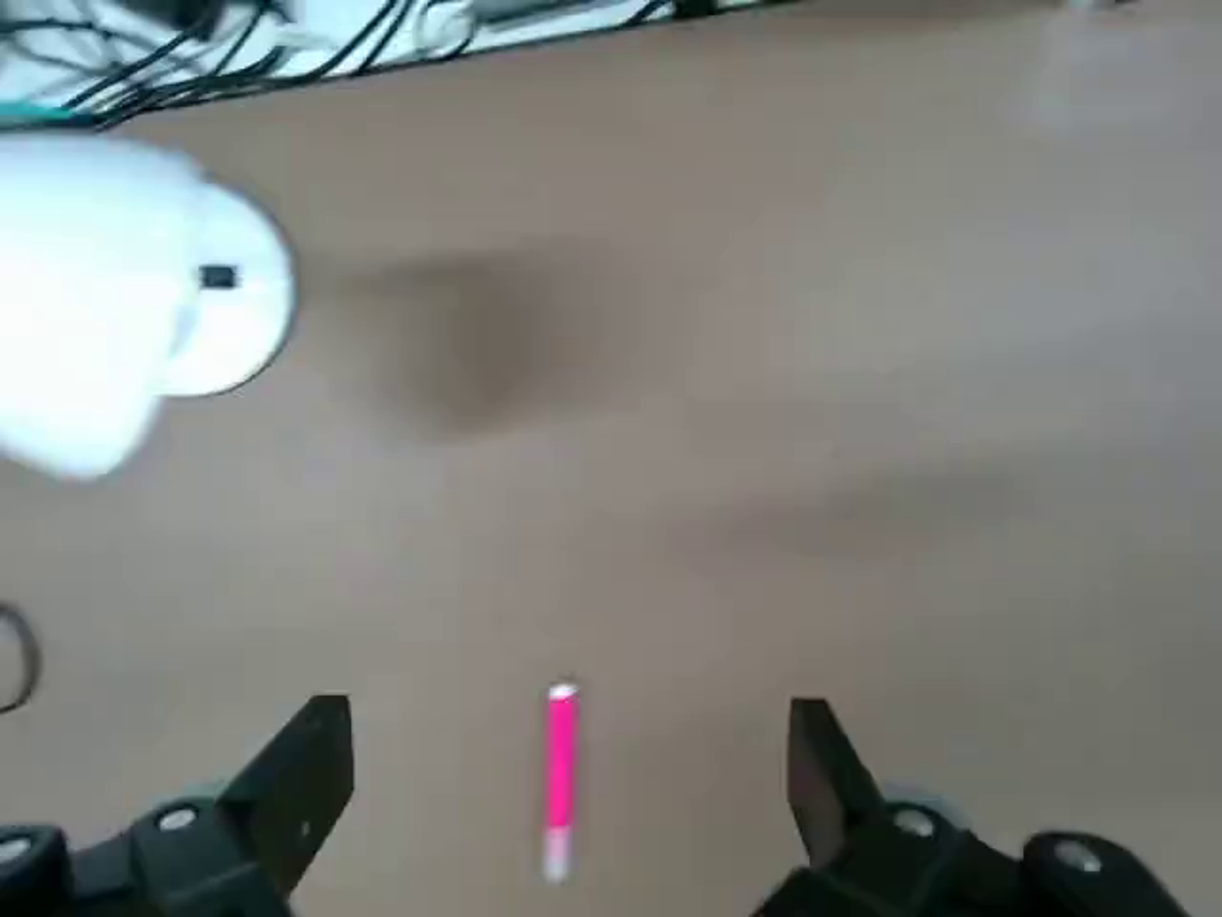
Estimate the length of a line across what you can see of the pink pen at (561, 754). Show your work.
Physical size ≈ 14.1 cm
Edges: (559, 881), (563, 683)
Apparent size = sqrt((563 - 559)^2 + (881 - 683)^2) = 198 px
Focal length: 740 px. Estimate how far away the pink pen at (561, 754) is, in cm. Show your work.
Depth = focal length * physical size / apparent size = 740 * 14.1 / 198 = 52.7 cm
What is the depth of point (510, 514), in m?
0.498
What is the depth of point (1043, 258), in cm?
49.0
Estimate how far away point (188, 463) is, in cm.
49.6
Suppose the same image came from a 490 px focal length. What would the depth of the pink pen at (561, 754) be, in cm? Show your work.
Depth = focal length * physical size / apparent size = 490 * 14.1 / 198 = 34.9 cm
